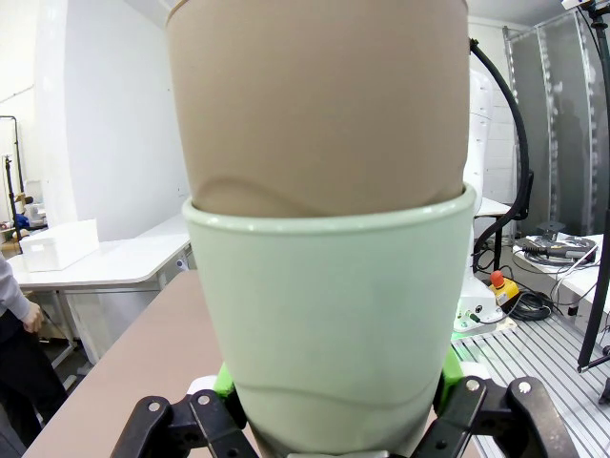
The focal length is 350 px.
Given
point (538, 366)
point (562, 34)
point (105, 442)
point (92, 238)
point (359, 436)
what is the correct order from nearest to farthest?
point (359, 436) → point (105, 442) → point (538, 366) → point (92, 238) → point (562, 34)

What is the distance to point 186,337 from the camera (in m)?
0.642

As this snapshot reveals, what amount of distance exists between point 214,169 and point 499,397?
0.103m

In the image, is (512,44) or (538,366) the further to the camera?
(512,44)

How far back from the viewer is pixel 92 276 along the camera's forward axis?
3.553ft

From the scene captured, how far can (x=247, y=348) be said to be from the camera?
3.19 inches

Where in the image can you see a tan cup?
(319, 95)

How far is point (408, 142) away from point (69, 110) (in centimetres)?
218.5

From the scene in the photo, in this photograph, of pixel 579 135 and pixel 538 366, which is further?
pixel 579 135

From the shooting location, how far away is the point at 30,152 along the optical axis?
10.008ft

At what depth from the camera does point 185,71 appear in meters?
0.065

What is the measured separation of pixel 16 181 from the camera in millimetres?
2861

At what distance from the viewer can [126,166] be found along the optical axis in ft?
7.546

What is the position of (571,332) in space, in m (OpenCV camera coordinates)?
(0.688, 0.250, 0.688)

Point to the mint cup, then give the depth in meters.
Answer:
(329,315), 0.071 meters

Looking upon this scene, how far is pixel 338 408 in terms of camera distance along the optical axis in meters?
0.081

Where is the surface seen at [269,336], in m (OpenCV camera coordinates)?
(-0.009, 0.023, 0.076)

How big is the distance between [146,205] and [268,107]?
289.3cm
